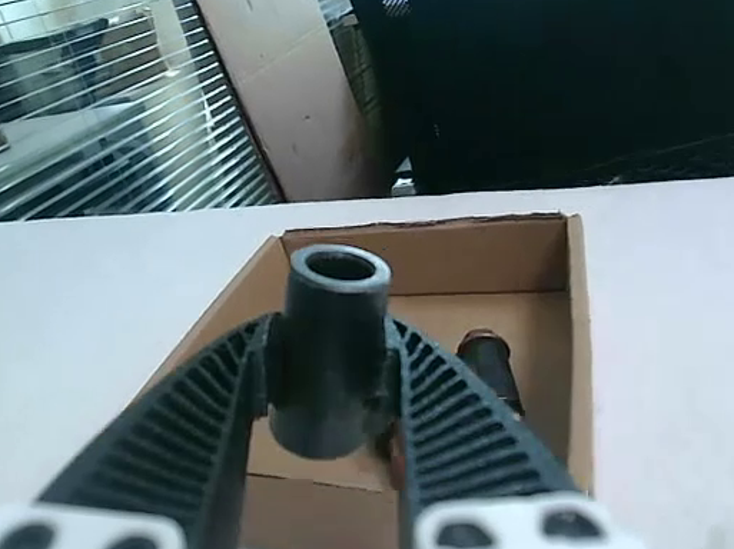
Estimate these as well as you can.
What does the black tube sleeve measure across in cm?
=> 2.0 cm
Let me know the length of the black tube sleeve. [cm]
=> 4.2 cm
Tell me the distance from the camera to the black tube sleeve. [cm]
=> 12.1 cm
